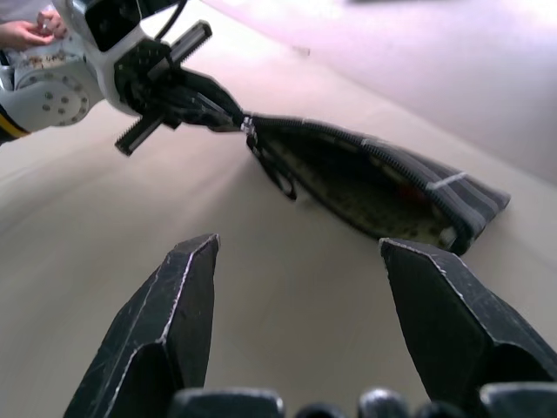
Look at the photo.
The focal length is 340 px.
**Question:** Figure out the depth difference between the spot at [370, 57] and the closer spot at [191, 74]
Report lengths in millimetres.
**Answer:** 131 mm

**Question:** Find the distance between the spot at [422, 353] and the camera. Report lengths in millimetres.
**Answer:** 78 mm

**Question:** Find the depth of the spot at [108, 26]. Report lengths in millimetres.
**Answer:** 226 mm

